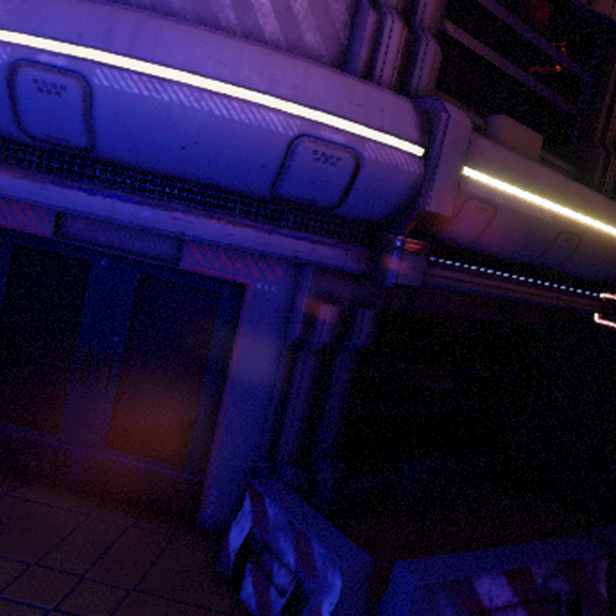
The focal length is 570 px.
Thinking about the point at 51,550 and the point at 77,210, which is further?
the point at 51,550

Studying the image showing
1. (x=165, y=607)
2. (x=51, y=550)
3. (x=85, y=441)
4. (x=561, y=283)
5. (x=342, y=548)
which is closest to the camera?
(x=342, y=548)

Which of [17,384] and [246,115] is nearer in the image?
[246,115]

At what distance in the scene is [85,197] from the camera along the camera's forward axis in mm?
4781

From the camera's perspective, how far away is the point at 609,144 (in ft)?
27.5

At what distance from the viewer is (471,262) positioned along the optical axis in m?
6.56

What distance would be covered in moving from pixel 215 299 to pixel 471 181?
2.89 meters

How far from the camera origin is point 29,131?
15.3 ft

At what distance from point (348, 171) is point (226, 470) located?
3357 mm

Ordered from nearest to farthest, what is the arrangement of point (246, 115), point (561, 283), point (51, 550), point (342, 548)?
1. point (246, 115)
2. point (342, 548)
3. point (51, 550)
4. point (561, 283)

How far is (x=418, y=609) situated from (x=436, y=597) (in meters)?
0.18

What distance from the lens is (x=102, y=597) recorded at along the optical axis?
5015mm

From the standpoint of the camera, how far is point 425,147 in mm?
5052

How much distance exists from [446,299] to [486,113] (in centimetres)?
248

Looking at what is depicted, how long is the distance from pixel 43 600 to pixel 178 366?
7.54ft

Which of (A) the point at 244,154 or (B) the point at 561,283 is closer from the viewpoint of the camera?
(A) the point at 244,154

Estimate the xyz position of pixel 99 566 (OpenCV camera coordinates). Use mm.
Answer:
(-1810, 2271, 5388)

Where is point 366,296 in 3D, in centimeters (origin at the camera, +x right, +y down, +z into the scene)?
(65, -14, 613)

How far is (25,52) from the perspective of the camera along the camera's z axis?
4378mm

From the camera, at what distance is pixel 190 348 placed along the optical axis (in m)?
6.19

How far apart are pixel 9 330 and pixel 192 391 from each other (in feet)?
6.85

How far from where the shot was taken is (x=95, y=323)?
629 cm

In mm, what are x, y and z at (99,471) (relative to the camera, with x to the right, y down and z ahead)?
(-2188, 1729, 6461)
